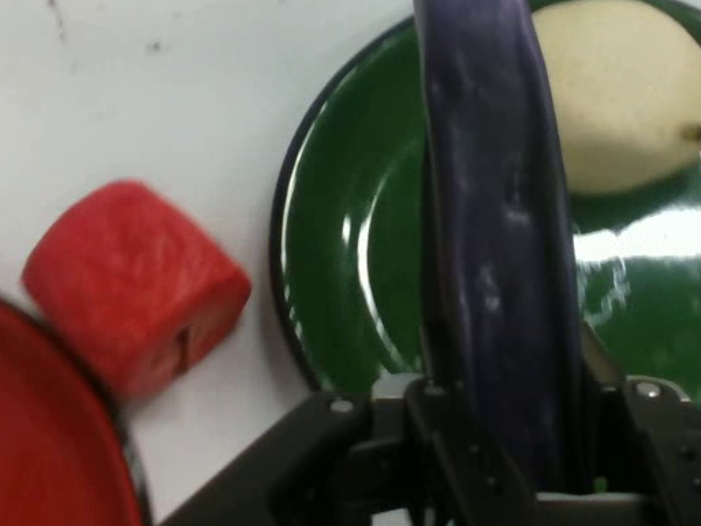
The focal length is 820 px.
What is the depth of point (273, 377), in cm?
32.0
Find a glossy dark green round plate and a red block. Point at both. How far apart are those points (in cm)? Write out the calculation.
Glossy dark green round plate: pixel (340, 246), depth ≈ 32.4 cm
Red block: pixel (137, 287), depth ≈ 27.8 cm
Offset across the image ≈ 6.8 cm
Depth offset = 32.4 - 27.8 = 4.6 cm
Distance = √(offset across the image² + depth offset²) = √(6.8² + 4.6²) = 8.2 cm
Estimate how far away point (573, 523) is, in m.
0.10
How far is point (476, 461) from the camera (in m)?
0.11
